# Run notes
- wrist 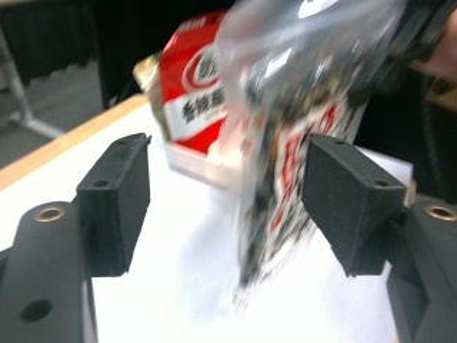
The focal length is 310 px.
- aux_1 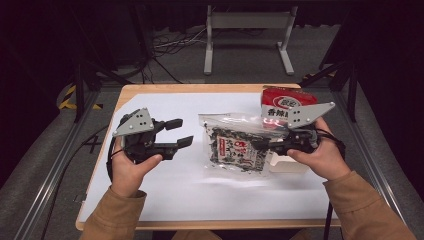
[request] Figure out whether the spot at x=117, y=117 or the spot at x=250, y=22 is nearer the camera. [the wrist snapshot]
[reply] The spot at x=250, y=22
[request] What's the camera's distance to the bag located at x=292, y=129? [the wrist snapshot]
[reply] 17.0 cm
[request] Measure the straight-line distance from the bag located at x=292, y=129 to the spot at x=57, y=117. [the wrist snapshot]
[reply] 203.0 cm
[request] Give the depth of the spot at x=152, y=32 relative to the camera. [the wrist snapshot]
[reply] 138.2 cm
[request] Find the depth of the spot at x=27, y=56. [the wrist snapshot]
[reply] 213.8 cm
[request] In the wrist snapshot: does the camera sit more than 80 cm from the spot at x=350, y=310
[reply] No
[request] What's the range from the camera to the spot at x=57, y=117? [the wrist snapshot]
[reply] 185.2 cm
